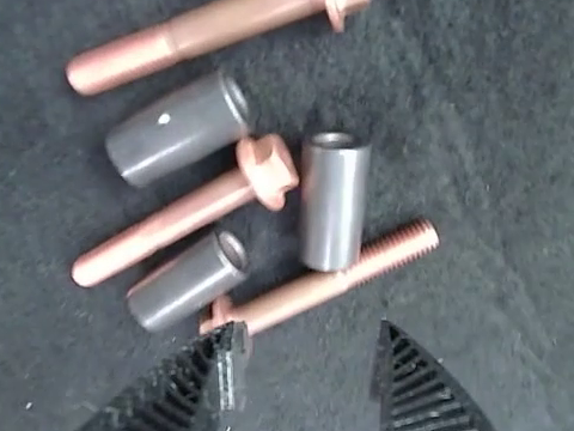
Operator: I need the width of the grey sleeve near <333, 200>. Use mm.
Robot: 19 mm
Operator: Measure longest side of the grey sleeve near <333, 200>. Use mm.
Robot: 40 mm
